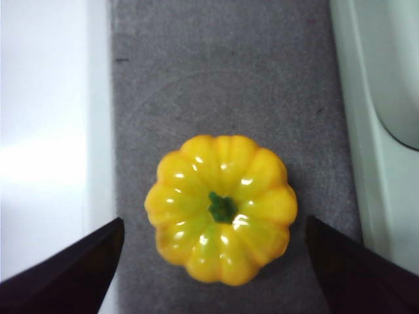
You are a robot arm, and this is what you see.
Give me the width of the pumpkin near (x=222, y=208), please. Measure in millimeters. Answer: 68
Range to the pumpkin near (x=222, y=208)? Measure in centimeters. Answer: 13.2
